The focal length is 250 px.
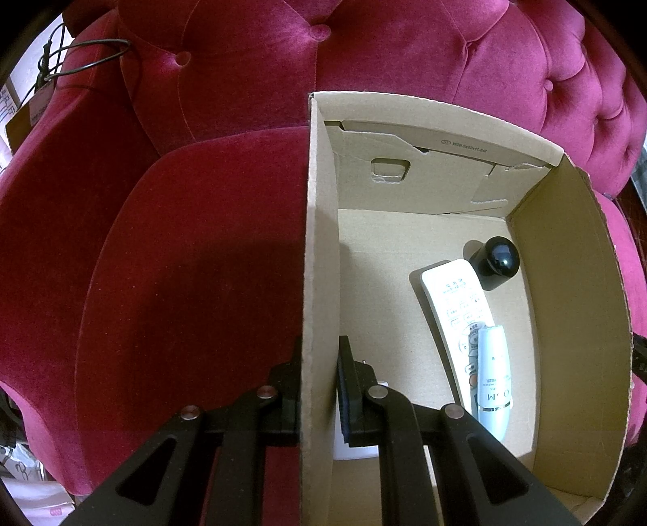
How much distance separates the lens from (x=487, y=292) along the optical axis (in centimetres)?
18.3

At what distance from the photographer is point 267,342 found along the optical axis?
177 mm

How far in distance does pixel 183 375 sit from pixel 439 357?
0.199 meters

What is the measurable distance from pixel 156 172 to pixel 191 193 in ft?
0.337

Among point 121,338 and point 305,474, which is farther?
point 121,338

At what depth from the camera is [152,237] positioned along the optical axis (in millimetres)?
224

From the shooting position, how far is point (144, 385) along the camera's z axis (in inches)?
6.40

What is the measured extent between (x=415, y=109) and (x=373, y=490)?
10.13 inches

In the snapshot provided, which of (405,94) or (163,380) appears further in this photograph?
(405,94)

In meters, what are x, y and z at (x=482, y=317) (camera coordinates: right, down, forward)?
(0.122, 0.029, 0.153)

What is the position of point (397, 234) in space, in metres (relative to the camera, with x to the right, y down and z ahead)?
(0.069, -0.039, 0.206)

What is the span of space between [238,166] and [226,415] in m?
0.265

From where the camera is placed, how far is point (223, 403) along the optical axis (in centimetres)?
15.8

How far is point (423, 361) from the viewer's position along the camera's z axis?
0.165 m

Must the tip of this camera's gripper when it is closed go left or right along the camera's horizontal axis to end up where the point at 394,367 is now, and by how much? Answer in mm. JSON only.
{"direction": "right", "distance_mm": 56}

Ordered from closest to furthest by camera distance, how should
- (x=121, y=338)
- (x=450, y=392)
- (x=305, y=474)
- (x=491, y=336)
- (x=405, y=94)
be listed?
(x=305, y=474)
(x=491, y=336)
(x=450, y=392)
(x=121, y=338)
(x=405, y=94)

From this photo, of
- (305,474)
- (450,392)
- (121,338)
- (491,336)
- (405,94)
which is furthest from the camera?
(405,94)

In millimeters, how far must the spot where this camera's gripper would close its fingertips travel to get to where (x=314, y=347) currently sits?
60

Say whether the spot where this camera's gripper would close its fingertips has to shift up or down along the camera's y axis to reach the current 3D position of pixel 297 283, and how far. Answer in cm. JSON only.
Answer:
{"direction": "up", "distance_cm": 3.1}

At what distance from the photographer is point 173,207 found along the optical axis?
23.9 cm

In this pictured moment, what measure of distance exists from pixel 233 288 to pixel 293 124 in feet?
0.793

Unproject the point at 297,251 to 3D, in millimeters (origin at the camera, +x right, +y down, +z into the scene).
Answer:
(-17, -23, 206)

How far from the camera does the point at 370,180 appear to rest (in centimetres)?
18.3

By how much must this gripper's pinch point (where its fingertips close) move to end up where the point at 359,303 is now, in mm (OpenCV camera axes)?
(32, -16, 54)

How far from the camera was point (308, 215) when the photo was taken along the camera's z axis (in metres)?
0.086

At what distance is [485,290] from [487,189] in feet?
0.297

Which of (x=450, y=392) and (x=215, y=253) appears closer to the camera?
(x=450, y=392)
